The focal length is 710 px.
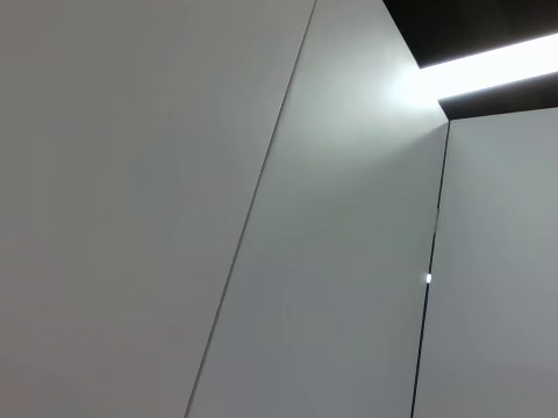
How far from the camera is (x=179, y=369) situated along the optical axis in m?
0.534

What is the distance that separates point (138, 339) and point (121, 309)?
0.091 ft

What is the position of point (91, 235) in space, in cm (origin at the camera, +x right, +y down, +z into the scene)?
(-12.5, 1.8, 47.0)

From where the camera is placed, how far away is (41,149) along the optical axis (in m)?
0.440

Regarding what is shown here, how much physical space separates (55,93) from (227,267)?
21.3cm

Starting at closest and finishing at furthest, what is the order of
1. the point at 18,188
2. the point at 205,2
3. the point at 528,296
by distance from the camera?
the point at 18,188
the point at 205,2
the point at 528,296

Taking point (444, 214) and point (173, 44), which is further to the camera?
point (444, 214)

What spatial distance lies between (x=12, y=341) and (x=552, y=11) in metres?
2.654

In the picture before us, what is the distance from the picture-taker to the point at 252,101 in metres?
0.650

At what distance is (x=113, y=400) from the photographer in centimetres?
47.5

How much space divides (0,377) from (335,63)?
0.526m

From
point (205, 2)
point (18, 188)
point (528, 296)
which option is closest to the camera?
point (18, 188)

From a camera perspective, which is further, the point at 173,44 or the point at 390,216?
the point at 390,216

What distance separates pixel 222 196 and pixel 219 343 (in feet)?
0.398

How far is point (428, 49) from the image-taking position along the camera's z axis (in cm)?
305.1

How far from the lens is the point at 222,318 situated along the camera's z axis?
1.912 feet

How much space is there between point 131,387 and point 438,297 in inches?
22.89

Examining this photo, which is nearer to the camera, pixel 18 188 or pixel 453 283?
pixel 18 188

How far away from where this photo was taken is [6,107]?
1.384 feet

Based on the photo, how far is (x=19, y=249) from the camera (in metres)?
0.422

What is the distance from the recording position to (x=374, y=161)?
2.877 feet

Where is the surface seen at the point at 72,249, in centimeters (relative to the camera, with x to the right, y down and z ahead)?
(-13.4, 2.6, 45.5)

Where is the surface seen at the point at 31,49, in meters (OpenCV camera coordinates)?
(-0.155, -0.101, 0.441)
